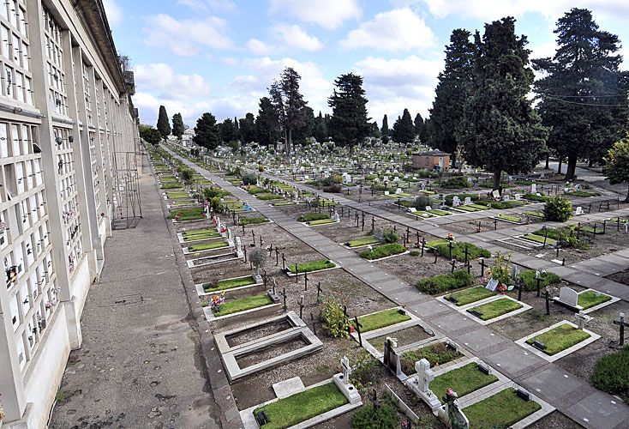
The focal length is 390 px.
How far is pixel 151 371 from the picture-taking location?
33.0ft

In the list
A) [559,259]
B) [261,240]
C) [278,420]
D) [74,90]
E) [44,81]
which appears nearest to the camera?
[278,420]

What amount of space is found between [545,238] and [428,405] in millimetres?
15760

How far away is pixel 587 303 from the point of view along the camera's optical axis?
13.6 m

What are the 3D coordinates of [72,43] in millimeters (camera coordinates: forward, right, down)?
(17016, -10551, -7451)

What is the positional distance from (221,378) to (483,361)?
270 inches

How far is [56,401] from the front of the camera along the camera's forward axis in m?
8.95

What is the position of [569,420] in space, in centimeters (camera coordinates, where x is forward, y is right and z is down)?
(821, 536, 433)

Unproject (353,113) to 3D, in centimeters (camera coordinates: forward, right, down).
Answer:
(7144, 713, -1842)

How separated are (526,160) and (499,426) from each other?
31780 millimetres

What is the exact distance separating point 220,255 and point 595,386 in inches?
599

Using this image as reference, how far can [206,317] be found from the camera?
42.7 feet

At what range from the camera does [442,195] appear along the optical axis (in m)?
36.2

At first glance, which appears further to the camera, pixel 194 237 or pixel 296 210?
pixel 296 210

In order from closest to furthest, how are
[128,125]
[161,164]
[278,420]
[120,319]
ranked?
1. [278,420]
2. [120,319]
3. [128,125]
4. [161,164]

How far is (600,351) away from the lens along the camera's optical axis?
10750mm

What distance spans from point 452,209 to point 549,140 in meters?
22.9

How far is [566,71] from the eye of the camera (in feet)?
144

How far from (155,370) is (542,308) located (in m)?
12.4

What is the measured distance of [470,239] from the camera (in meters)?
22.2

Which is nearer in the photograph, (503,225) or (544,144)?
(503,225)

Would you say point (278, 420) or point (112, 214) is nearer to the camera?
point (278, 420)

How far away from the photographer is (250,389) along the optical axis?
9.44 m
